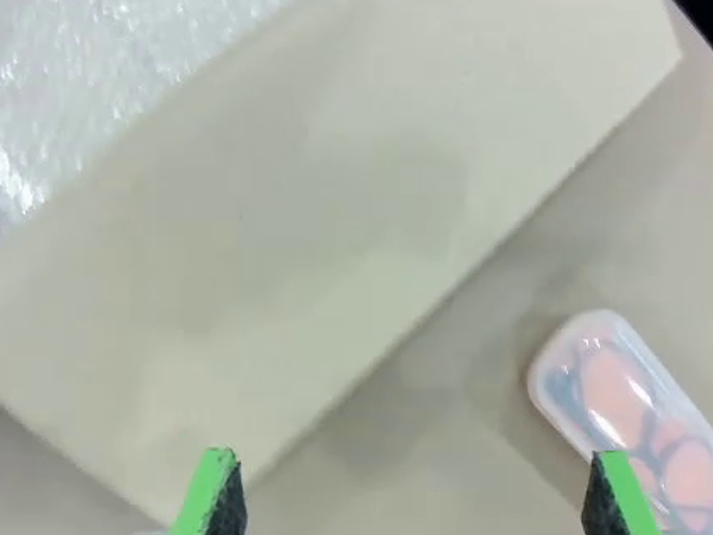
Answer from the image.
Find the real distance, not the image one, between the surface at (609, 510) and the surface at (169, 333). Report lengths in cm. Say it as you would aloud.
Fifteen centimetres.
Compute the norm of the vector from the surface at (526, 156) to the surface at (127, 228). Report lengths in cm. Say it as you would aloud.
Sixteen centimetres.
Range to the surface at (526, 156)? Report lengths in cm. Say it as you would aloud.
Twenty-five centimetres.
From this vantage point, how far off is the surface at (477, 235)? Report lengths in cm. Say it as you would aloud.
Twenty-five centimetres.
